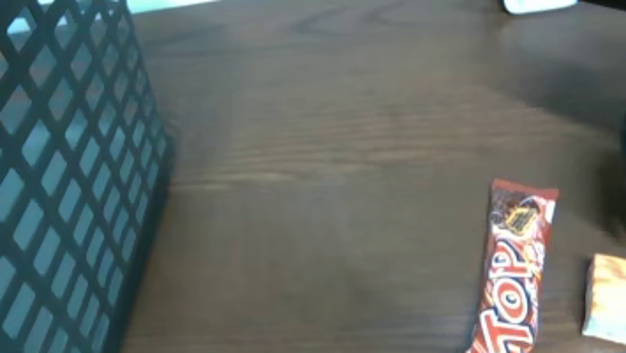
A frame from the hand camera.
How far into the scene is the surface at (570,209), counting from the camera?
roughly 17.7 inches
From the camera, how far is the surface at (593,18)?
roughly 24.2 inches
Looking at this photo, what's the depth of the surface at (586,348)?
roughly 14.7 inches
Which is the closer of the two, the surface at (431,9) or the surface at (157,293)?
the surface at (157,293)
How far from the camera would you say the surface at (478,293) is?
roughly 16.3 inches
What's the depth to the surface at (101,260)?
roughly 15.0 inches
